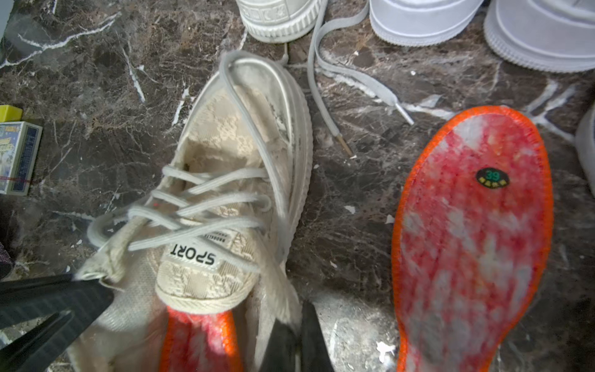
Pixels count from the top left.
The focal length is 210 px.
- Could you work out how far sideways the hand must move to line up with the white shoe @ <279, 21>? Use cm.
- left by 1.3 centimeters
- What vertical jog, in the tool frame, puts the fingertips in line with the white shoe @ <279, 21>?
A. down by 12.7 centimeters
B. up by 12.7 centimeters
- B. up by 12.7 centimeters
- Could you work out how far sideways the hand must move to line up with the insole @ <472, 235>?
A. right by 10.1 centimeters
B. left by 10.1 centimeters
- A. right by 10.1 centimeters
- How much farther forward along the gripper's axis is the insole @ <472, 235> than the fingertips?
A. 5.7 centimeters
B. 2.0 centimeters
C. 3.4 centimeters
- C. 3.4 centimeters
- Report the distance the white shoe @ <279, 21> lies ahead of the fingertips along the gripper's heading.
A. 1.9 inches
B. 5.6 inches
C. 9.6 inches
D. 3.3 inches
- B. 5.6 inches
